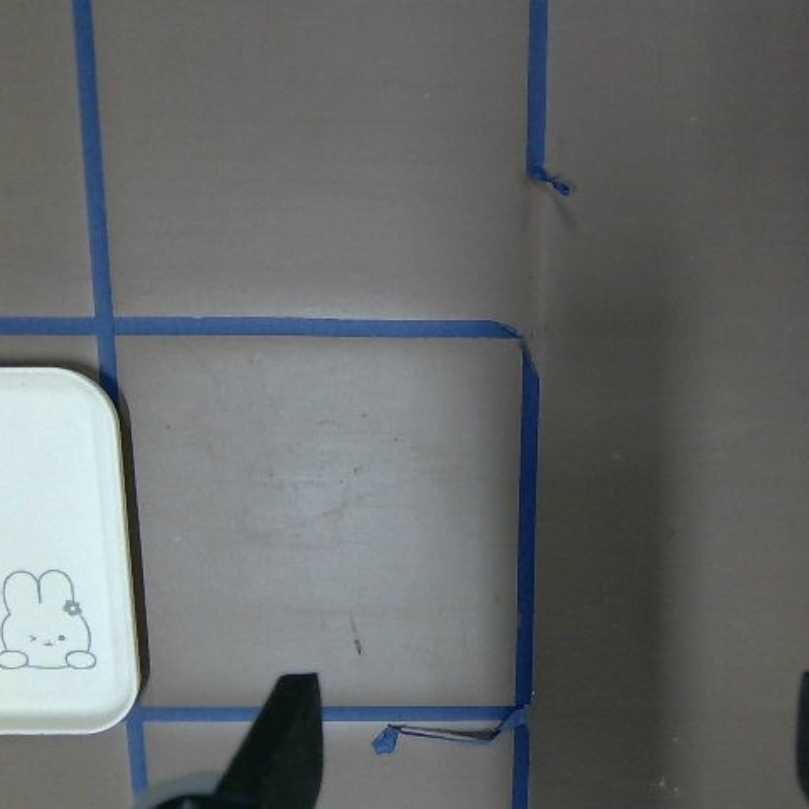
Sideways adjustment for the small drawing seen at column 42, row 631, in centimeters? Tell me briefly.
29.3cm to the left, approximately.
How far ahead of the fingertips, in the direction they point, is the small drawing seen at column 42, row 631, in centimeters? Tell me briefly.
About 29.5cm, forward only.
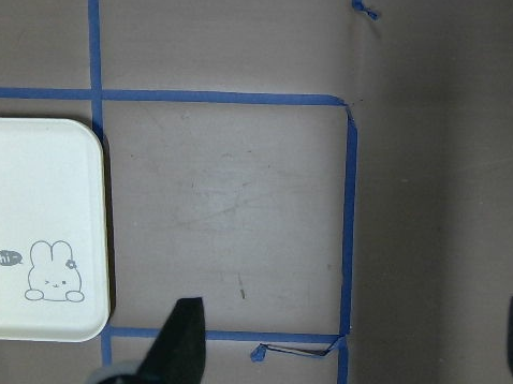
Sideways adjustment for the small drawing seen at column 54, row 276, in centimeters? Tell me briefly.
28.0cm to the left, approximately.
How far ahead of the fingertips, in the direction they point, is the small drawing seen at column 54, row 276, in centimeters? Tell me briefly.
About 31.7cm, forward only.
